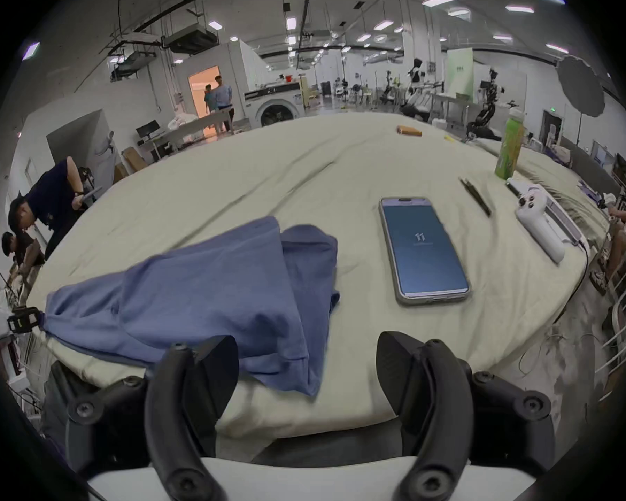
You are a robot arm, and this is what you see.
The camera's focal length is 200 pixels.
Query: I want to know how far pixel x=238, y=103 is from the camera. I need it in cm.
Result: approximately 499 cm
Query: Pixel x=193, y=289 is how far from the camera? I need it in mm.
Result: approximately 209 mm
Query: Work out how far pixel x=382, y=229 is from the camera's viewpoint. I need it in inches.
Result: approximately 9 in
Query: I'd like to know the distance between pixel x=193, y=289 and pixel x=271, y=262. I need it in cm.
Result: approximately 11 cm
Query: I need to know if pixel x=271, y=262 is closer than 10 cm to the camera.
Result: no
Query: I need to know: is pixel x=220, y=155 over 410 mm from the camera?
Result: yes
